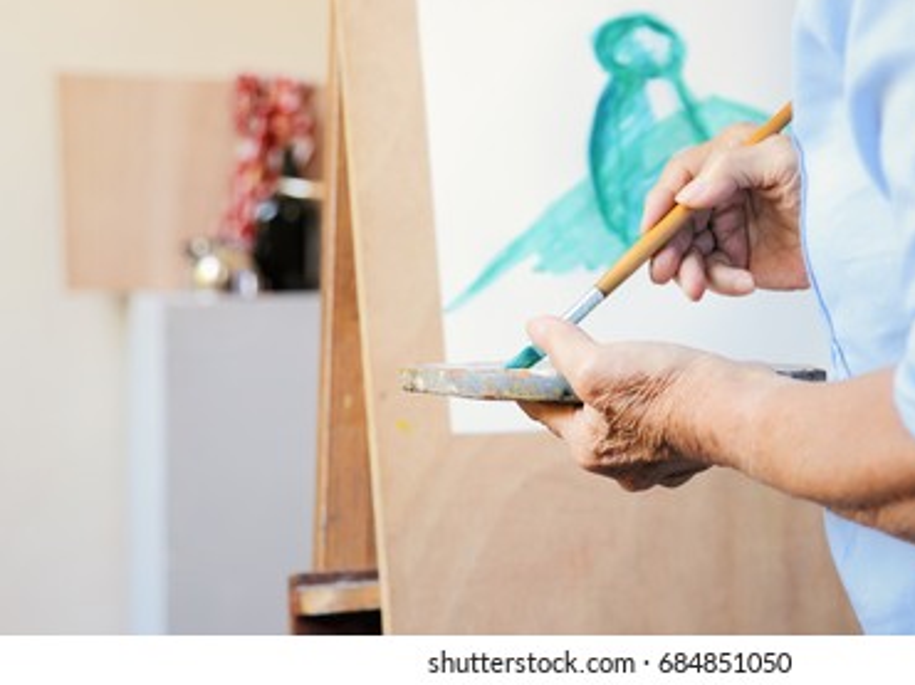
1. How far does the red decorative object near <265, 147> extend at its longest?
0.28 meters
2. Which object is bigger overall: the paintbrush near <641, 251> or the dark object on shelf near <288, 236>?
the paintbrush
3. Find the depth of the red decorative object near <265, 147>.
3.77 meters
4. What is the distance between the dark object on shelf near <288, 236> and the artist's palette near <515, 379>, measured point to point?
2.19 meters
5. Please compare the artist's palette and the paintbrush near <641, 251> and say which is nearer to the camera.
the artist's palette
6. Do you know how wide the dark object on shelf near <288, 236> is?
0.09 meters
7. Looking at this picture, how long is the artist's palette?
0.28 meters
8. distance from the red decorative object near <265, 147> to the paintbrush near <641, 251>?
2.01 meters
